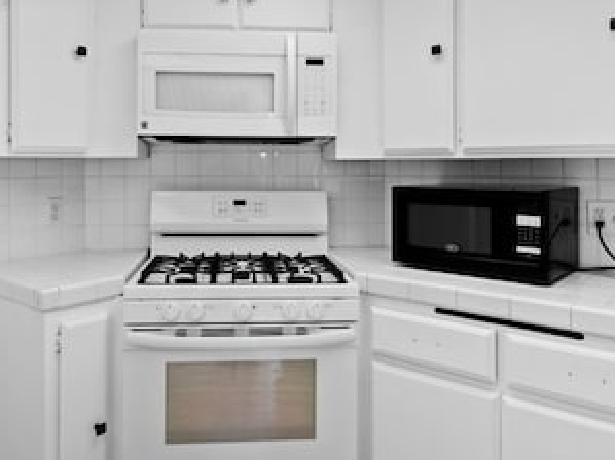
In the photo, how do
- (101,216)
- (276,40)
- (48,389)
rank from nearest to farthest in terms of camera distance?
(48,389) → (276,40) → (101,216)

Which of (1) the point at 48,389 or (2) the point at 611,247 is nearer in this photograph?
(1) the point at 48,389

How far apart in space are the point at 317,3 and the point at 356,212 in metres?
0.98

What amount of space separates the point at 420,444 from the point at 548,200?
90 cm

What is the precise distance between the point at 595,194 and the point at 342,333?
1104 mm

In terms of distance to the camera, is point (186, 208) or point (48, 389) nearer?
point (48, 389)

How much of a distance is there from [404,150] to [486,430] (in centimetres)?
101

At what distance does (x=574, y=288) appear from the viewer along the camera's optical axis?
1.84 metres

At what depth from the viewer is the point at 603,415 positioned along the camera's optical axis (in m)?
1.64

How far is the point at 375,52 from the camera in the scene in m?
2.23

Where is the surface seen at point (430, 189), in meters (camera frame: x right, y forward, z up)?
(0.45, 2.06, 0.16)

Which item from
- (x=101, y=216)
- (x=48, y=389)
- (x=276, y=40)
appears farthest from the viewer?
(x=101, y=216)

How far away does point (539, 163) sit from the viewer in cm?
226

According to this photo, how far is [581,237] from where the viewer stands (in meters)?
2.17

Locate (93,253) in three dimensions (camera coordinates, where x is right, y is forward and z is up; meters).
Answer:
(-0.96, 2.43, -0.09)

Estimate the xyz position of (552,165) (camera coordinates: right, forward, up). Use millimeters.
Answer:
(966, 2237, 274)

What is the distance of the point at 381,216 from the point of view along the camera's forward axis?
2.64m

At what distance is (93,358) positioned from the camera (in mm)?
1870

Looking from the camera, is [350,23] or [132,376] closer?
[132,376]

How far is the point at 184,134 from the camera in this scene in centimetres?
211

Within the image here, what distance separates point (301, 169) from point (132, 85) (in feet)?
2.81

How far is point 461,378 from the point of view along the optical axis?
6.06 ft

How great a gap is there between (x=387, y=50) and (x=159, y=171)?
1.16m
